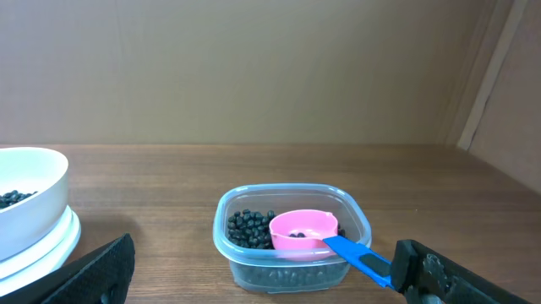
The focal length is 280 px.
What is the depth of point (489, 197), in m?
0.475
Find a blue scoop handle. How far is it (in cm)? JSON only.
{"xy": [370, 263], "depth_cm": 21.4}
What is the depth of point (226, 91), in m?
0.584
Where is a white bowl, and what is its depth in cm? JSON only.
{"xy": [32, 165], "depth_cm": 34.8}
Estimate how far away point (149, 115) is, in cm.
59.1
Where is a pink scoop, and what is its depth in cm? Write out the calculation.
Pixel: (314, 223)
Edge pixels: (270, 230), (337, 228)
Size in pixels = √((337 - 270)² + (230 - 228)²) = 67 px
True size ≈ 7.2 cm
Depth = focal length × true size / size in pixels = 280 × 7.2 / 67 = 30.1 cm
